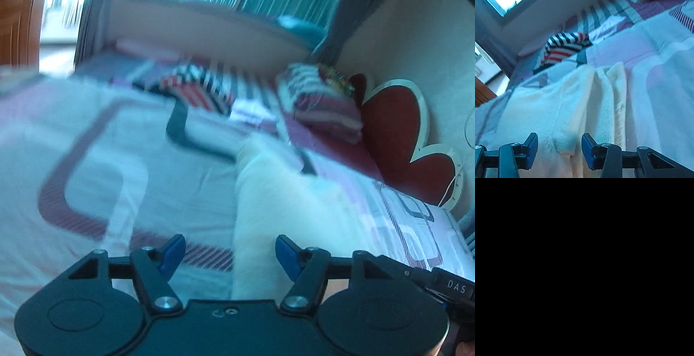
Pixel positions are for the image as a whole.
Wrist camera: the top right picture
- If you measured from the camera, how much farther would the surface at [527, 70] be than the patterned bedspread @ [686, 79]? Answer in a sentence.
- With the patterned bedspread @ [686, 79] set to zero depth, the surface at [527, 70] sits at 118.5 centimeters.
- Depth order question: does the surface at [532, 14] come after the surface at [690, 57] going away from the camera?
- yep
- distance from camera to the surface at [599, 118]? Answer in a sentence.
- Looking through the camera, the surface at [599, 118] is about 19.5 centimeters away.
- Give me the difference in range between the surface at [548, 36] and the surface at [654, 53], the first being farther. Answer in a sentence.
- The difference in camera distance, the surface at [548, 36] minus the surface at [654, 53], is 135.6 centimeters.
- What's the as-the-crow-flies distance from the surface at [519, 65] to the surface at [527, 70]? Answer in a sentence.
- The segment joining the surface at [519, 65] and the surface at [527, 70] has a length of 29.7 centimeters.
